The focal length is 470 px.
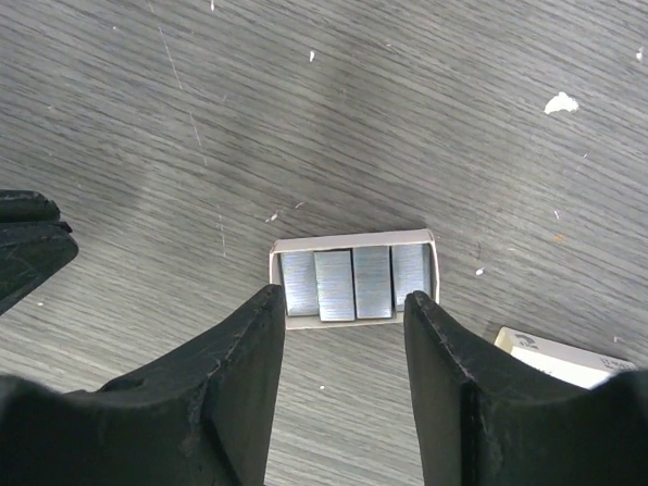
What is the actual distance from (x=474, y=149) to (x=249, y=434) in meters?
0.113

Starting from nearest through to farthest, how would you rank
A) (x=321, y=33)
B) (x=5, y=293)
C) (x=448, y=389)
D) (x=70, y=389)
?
1. (x=448, y=389)
2. (x=5, y=293)
3. (x=321, y=33)
4. (x=70, y=389)

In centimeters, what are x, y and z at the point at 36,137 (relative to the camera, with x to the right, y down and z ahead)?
(-10.0, -3.7, 16.8)

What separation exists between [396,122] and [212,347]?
9.7 centimetres

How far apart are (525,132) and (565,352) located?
8.1cm

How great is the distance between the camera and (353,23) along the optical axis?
5.81 inches

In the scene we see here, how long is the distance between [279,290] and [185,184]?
0.186 ft

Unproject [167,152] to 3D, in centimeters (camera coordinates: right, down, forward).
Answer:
(-5.4, -3.1, 16.6)

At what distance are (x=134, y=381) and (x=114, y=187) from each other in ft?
0.368

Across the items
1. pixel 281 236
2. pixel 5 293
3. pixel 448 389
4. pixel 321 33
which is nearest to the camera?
pixel 448 389

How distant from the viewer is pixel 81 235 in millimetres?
178

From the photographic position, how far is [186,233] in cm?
17.4

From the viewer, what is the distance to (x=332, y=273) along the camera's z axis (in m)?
0.158

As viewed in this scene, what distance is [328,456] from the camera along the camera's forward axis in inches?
7.87

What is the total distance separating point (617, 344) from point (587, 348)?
0.037 ft

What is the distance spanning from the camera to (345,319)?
166mm

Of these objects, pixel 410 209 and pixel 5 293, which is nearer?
pixel 5 293

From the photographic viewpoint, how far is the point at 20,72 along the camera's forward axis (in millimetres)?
162

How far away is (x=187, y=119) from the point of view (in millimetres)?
162

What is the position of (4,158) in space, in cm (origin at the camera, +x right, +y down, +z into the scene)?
(-11.2, -3.0, 17.2)

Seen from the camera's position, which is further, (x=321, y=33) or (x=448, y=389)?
(x=321, y=33)

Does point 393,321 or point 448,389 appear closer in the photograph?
point 448,389

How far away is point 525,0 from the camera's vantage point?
0.141m
